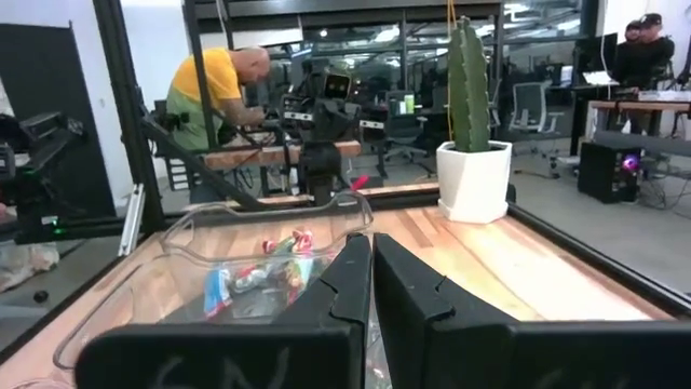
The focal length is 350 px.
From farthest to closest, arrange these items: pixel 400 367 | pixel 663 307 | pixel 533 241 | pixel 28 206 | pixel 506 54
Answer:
pixel 506 54, pixel 28 206, pixel 533 241, pixel 663 307, pixel 400 367

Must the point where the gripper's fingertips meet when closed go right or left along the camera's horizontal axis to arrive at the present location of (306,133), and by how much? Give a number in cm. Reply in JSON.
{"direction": "left", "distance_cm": 7.0}

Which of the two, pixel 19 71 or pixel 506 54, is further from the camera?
pixel 506 54

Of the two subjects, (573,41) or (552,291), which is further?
(573,41)

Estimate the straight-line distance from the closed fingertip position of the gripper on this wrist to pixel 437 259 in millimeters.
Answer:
456

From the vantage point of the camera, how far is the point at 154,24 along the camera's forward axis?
345.0 cm

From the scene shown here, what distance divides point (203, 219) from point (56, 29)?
3.024 meters

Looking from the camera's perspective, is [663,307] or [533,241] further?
[533,241]

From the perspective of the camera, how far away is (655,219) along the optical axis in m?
2.643

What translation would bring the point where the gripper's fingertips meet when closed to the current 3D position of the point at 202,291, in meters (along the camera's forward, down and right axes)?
(0.337, 0.108, -0.190)

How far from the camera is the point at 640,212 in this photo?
9.198 feet

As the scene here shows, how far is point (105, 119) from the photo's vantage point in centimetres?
323.6

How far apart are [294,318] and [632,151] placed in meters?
3.756

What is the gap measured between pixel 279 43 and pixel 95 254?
3.452m

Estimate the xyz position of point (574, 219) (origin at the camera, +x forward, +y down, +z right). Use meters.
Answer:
(2.766, 0.224, 1.833)

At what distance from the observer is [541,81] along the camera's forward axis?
4.545m

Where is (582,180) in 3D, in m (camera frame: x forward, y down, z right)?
(3.295, -0.100, 2.256)

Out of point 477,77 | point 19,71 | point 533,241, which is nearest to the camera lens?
point 533,241

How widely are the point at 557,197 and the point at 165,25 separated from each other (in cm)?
416.9

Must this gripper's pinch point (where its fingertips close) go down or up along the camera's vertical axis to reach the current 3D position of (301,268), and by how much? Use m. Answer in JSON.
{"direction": "down", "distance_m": 0.081}

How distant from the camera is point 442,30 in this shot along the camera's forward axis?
4718 millimetres

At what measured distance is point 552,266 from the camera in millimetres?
489

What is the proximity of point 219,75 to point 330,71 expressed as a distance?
1.578 metres

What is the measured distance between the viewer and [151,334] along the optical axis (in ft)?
0.112

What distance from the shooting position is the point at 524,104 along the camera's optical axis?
15.690 feet

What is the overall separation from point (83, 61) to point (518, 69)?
192.45 inches

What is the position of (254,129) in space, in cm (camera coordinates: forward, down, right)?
(205.9, -36.5, -52.0)
